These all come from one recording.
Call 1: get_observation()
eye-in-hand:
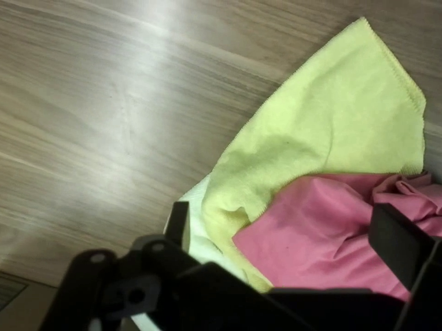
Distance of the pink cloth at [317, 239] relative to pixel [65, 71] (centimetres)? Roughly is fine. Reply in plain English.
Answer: My estimate is 30cm.
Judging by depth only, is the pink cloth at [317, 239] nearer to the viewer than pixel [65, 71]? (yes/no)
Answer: yes
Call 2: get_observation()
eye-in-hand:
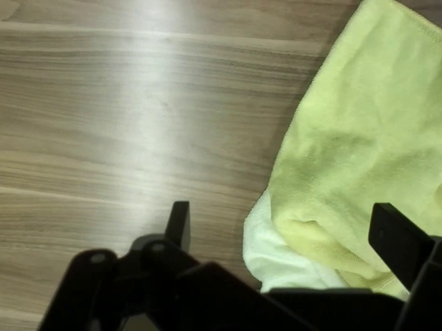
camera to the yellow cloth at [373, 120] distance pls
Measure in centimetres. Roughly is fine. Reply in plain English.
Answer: I'd estimate 31cm.
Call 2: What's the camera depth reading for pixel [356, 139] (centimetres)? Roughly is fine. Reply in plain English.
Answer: It's 31cm away.
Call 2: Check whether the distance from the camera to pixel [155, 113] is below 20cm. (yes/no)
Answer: no
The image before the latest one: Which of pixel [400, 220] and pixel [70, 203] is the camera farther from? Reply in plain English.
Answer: Pixel [70, 203].
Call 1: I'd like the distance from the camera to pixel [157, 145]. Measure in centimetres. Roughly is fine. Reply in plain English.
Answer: About 35cm.
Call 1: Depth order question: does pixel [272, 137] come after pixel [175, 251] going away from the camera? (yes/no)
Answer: yes
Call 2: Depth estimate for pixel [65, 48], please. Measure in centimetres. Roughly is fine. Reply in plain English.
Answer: About 34cm from the camera.
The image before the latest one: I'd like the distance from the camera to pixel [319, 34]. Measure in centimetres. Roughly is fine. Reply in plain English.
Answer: About 32cm.
